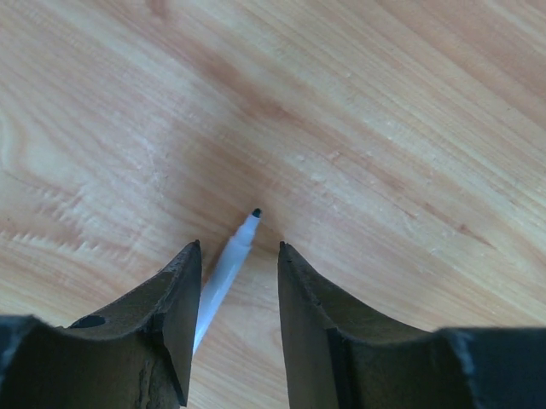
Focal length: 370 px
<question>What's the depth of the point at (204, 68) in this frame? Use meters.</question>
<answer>About 0.132 meters.</answer>
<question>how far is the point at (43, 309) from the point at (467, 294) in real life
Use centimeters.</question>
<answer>~18.7 centimeters</answer>
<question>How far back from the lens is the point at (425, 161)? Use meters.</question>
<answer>It's about 0.151 meters away.</answer>
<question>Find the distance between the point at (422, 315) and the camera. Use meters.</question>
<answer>Approximately 0.172 meters.</answer>
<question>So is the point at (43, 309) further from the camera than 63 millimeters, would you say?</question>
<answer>yes</answer>
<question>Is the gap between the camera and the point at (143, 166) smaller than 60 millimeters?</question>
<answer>no</answer>
